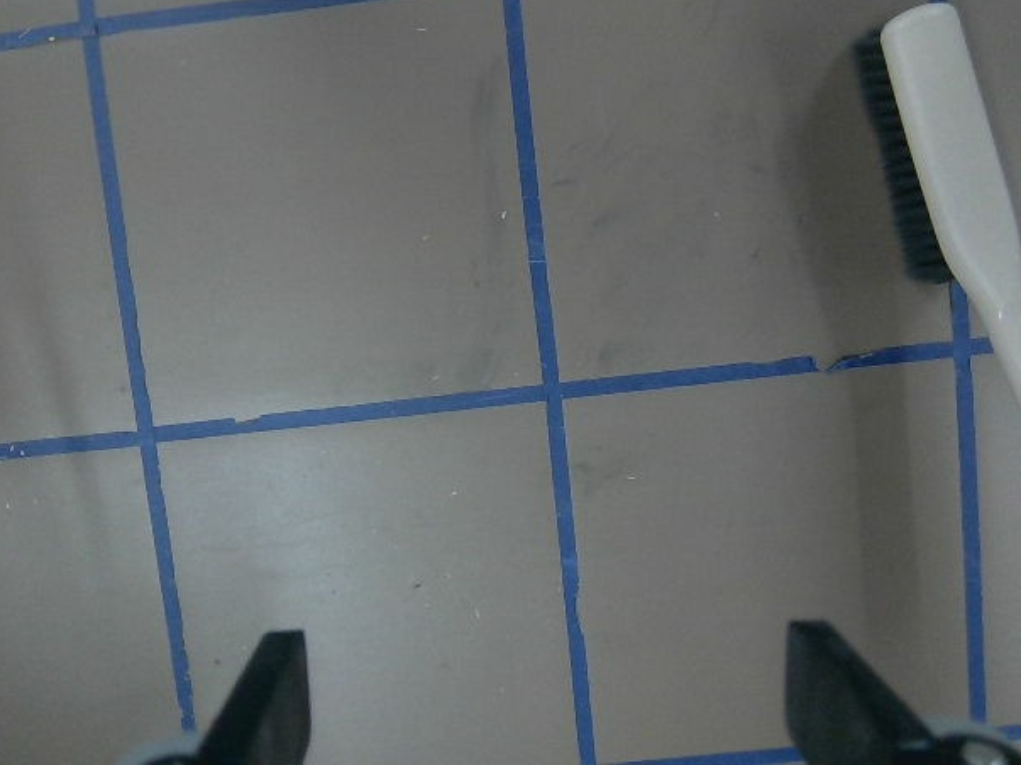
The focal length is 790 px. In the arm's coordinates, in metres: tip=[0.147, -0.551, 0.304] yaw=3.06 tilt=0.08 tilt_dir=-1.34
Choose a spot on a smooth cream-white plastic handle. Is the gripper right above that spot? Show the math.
Smooth cream-white plastic handle: at (950, 143)
Going straight down, the gripper lands at: (520, 443)
Offset right in the picture ≈ 0.221 m
Offset up in the picture ≈ 0.157 m
Picture right, in the arm's axes = (cos(yaw), sin(yaw)) = (cos(3.06), sin(3.06)) = (-0.997, 0.082)
Picture up, in the arm's axes = (-sin(yaw), cos(yaw)) = (-0.082, -0.997)
Move = offset right × picture right + offset up × picture up = 0.221 × (-0.997, 0.082) + 0.157 × (-0.082, -0.997) = (-0.233, -0.138) m
Goal = tip + move = (0.147, -0.551) + (-0.233, -0.138) = (-0.086, -0.689) m
Length of the move = √((-0.233)² + (-0.138)²) = 0.271 m
Lined up (within 0.02 m)? 0.271 ≥ 0.02, so no
